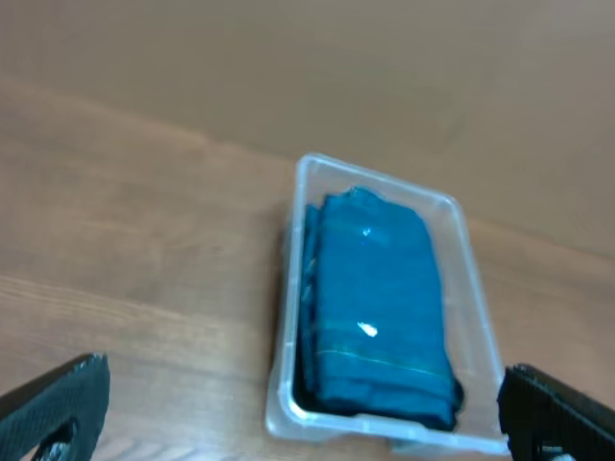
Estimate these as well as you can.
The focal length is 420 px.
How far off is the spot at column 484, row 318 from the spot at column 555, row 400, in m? 0.520 m
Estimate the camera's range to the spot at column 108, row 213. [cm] 60.6 cm
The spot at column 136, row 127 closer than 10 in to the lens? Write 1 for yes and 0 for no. 0
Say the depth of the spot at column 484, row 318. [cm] 55.2 cm
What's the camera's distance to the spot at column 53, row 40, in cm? 66.6 cm
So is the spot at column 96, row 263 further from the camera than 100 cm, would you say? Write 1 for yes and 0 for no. 0
